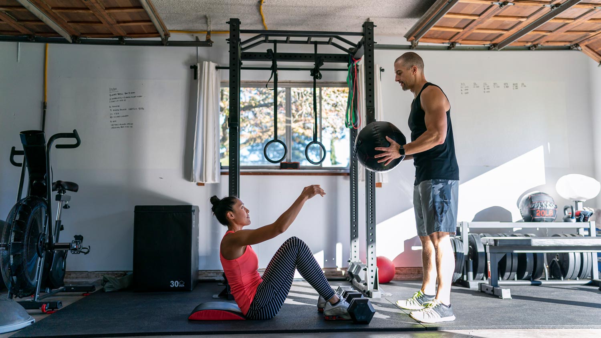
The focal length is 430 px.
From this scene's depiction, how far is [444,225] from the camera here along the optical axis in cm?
277

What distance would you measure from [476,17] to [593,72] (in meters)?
1.98

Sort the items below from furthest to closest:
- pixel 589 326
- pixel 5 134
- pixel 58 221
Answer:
pixel 5 134 → pixel 58 221 → pixel 589 326

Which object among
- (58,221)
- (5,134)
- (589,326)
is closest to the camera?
(589,326)

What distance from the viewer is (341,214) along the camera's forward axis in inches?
187

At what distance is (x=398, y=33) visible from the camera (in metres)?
4.99

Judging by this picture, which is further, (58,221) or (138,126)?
(138,126)

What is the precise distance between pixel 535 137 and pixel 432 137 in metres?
2.98

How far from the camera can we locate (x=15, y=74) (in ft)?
15.3

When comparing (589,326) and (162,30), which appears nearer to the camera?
(589,326)

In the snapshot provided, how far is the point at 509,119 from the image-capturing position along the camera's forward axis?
16.3 ft

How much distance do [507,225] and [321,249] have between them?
192 cm

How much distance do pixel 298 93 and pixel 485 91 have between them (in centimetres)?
217

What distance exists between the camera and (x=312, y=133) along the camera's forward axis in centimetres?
490

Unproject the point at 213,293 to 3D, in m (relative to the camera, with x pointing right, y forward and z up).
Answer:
(-0.80, 3.94, -1.15)

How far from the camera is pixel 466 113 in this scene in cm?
493

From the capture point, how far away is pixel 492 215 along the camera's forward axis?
4.85 metres

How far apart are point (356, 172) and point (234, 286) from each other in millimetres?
2191

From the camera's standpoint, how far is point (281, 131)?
16.1 feet

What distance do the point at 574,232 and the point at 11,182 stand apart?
624cm

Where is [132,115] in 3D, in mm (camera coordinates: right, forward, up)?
(-1843, 4707, 588)

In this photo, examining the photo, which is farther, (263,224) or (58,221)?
(263,224)

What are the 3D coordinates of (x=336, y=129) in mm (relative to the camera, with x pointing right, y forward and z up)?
(418, 4934, 459)
